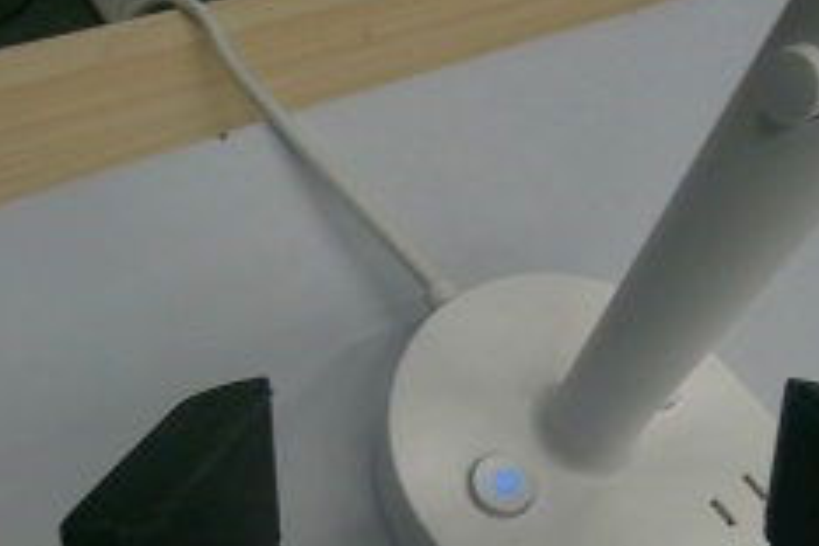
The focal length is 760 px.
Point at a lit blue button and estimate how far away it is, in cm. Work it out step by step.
Position in the image: (505, 481)
Edge pixels: (470, 484), (533, 484)
Apparent size = 533 - 470 = 63 px
Physical size ~ 1.5 cm
Depth = focal length * physical size / apparent size = 760 * 1.5 / 63 = 18.1 cm
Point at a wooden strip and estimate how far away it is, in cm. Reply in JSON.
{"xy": [148, 99], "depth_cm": 28.7}
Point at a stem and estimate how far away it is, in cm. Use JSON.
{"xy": [712, 236], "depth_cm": 12.0}
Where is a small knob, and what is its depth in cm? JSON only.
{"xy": [796, 82], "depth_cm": 9.4}
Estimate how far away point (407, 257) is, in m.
0.23
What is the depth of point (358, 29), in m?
0.33
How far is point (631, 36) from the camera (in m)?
0.33
